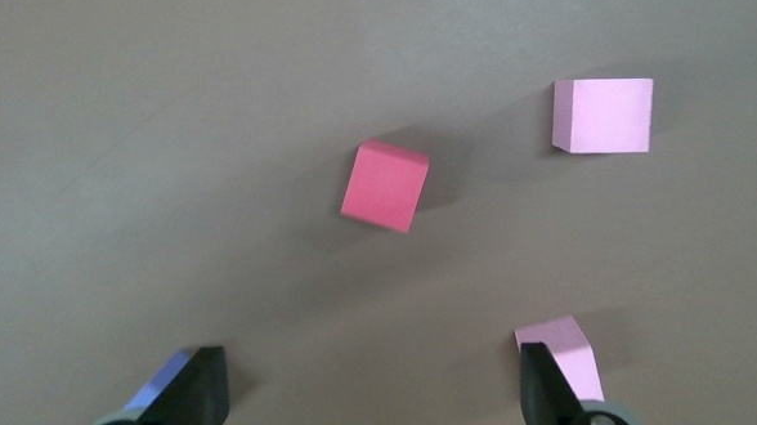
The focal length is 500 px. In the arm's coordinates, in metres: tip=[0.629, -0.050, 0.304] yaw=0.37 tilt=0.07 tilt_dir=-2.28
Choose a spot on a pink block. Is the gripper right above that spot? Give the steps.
Pink block: at (389, 173)
Going straight down, the gripper lands at: (413, 194)
Error right in the picture ≈ -0.020 m
Error up in the picture ≈ 0.018 m
Picture right, in the arm's axes = (cos(yaw), sin(yaw)) = (cos(0.37), sin(0.37)) = (0.932, 0.362)
Picture up, in the arm's axes = (-sin(yaw), cos(yaw)) = (-0.362, 0.932)
Move = error right × picture right + error up × picture up = -0.020 × (0.932, 0.362) + 0.018 × (-0.362, 0.932) = (-0.025, 0.010) m
New position = tip + move = (0.629, -0.050) + (-0.025, 0.010) = (0.604, -0.040) m
Distance to move = √((-0.025)² + 0.010²) = 0.027 m
Lined up (within 0.02 m)? 0.027 ≥ 0.02, so no
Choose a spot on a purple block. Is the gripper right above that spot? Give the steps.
Purple block: at (561, 334)
Going straight down, the gripper lands at: (413, 194)
Error right in the picture ≈ 0.138 m
Error up in the picture ≈ -0.142 m
Picture right, in the arm's axes = (cos(yaw), sin(yaw)) = (cos(0.37), sin(0.37)) = (0.932, 0.362)
Picture up, in the arm's axes = (-sin(yaw), cos(yaw)) = (-0.362, 0.932)
Move = error right × picture right + error up × picture up = 0.138 × (0.932, 0.362) + (-0.142) × (-0.362, 0.932) = (0.180, -0.082) m
New position = tip + move = (0.629, -0.050) + (0.180, -0.082) = (0.809, -0.132) m
Distance to move = √(0.180² + (-0.082)²) = 0.198 m
Lined up (within 0.02 m)? 0.198 ≥ 0.02, so no
